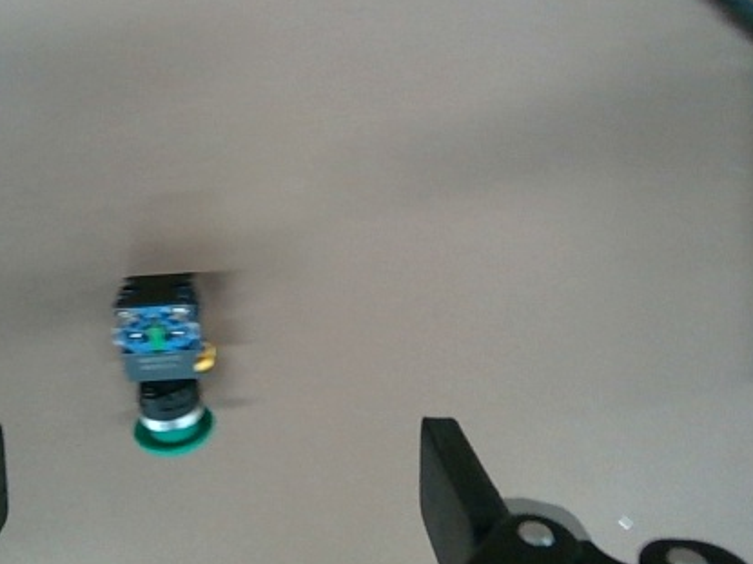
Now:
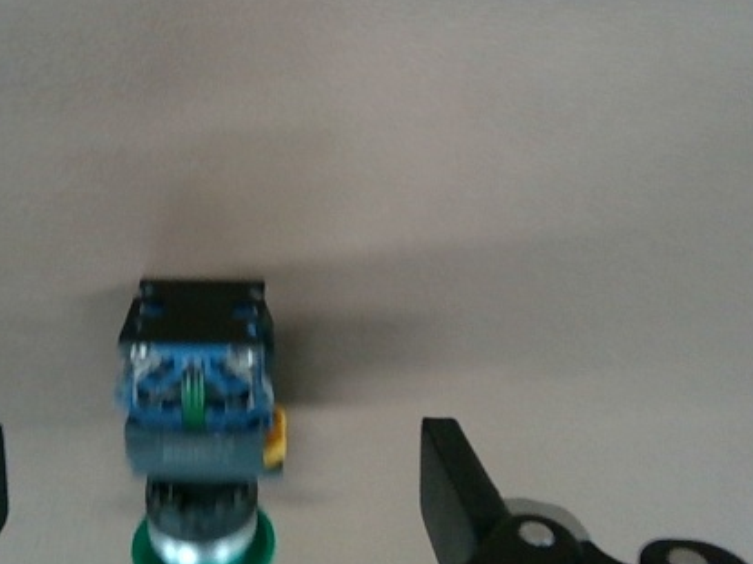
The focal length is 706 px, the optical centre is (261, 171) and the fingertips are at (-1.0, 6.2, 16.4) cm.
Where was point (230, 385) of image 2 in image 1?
[177, 326]
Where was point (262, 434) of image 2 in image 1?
[197, 353]
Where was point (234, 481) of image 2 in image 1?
[185, 378]
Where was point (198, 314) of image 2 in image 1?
[156, 291]
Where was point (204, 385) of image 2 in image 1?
[162, 327]
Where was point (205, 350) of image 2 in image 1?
[162, 309]
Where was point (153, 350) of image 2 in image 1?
[132, 311]
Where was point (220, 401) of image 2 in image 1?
[172, 335]
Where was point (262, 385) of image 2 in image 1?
[194, 325]
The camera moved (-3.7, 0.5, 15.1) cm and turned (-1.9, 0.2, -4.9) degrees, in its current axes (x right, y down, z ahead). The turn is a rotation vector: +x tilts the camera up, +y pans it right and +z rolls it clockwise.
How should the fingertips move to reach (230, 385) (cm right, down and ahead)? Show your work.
Match in image 1: (177, 326)
Lens distortion: small
With the camera's turn undone = (177, 326) rotated by (1.9, -0.2, 4.9) degrees = (163, 294)
Disparity in y = 294 - 385 = -91 px
Pixels from centre = 294 - 171 = 123 px
Depth = (focal length · move down - pixels from centre · move ahead) / disparity = (706 · 0.5 - 123 · 15.1) / (-91) = (353 - 1857.3) / (-91) = -1504.3 / (-91) = 16.5 cm
Right of the camera = (x - centre x) · depth / focal length = (230 - 261) · 16.5 / 706 = -0.7 cm
Down from the camera = (y - centre y) · depth / focal length = (385 - 171) · 16.5 / 706 = 5.0 cm
Offset = (right, down, depth) - fingertips = (-0.7, 5.0, 16.5) - (-1.0, 6.2, 16.4) = (0.3, -1.2, 0.1) cm
Would closing now pinch that exact spot? maybe
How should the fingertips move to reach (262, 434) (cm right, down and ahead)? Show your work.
Match in image 1: (197, 353)
Lens distortion: small
With the camera's turn undone = (197, 353) rotated by (1.9, -0.2, 4.9) degrees = (181, 322)
Disparity in y = 322 - 434 = -112 px
Pixels from centre = 322 - 171 = 151 px
Depth = (focal length · move down - pixels from centre · move ahead) / disparity = (706 · 0.5 - 151 · 15.1) / (-112) = (353 - 2280.1) / (-112) = -1927.1 / (-112) = 17.2 cm
Right of the camera = (x - centre x) · depth / focal length = (262 - 261) · 17.2 / 706 = 0.0 cm
Down from the camera = (y - centre y) · depth / focal length = (434 - 171) · 17.2 / 706 = 6.4 cm
Offset = (right, down, depth) - fingertips = (0.0, 6.4, 17.2) - (-1.0, 6.2, 16.4) = (1.0, 0.2, 0.8) cm
Would closing now pinch that exact spot? maybe
